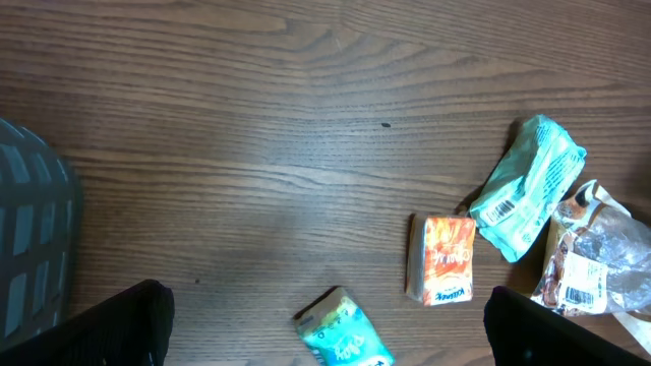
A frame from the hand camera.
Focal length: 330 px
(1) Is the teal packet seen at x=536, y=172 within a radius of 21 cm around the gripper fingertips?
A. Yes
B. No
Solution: B
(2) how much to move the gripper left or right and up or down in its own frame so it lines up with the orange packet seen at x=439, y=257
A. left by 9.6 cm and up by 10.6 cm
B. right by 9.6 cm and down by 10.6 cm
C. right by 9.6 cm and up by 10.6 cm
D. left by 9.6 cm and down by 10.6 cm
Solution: B
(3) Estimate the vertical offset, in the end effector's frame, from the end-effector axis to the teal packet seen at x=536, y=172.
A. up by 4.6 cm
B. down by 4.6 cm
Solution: B
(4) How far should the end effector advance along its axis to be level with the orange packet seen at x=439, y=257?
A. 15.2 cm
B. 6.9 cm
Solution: A
